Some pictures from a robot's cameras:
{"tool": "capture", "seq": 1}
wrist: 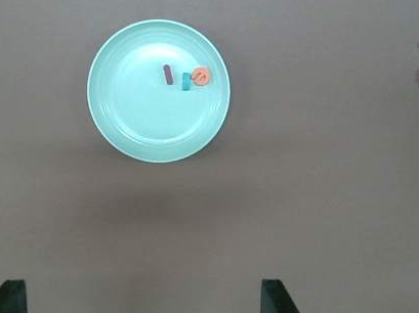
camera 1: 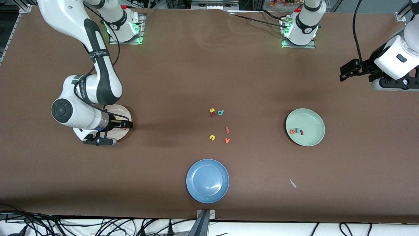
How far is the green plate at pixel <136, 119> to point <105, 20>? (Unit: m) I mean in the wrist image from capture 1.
0.145
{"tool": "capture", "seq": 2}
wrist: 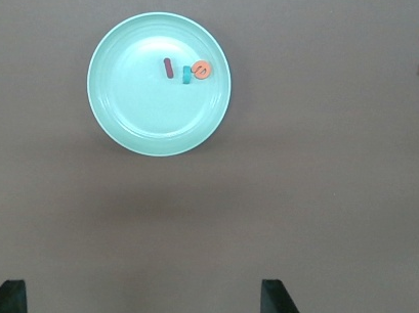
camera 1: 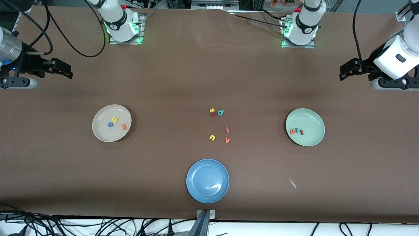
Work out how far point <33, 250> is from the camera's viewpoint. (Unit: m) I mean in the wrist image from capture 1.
0.605
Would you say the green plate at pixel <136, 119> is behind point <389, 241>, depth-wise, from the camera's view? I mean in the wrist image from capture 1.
No
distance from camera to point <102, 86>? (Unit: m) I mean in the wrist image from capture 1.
0.540
